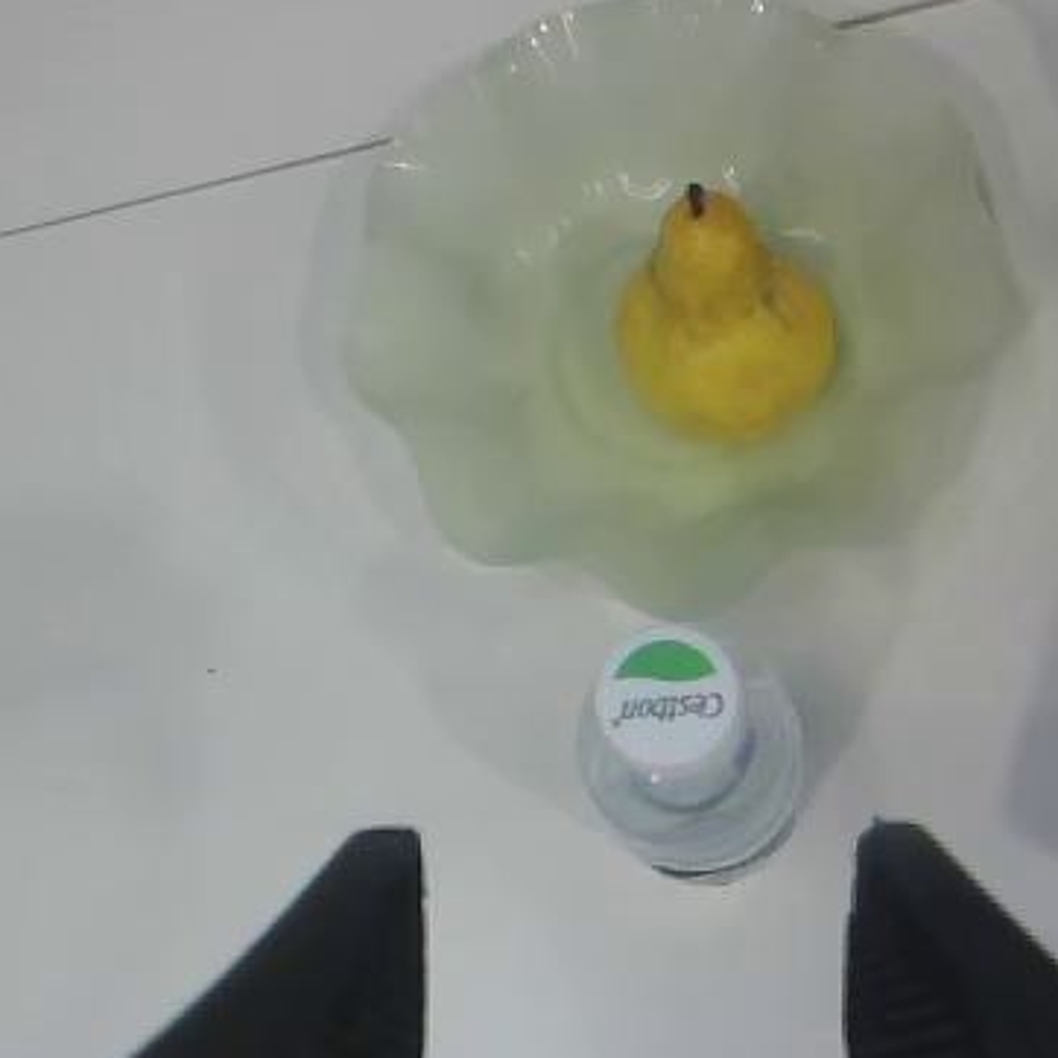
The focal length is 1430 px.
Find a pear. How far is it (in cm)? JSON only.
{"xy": [726, 328], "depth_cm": 44.7}
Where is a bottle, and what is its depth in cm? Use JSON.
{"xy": [685, 737], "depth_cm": 30.2}
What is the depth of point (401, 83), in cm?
56.4
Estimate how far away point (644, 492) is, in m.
0.50
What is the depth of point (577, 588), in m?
0.50
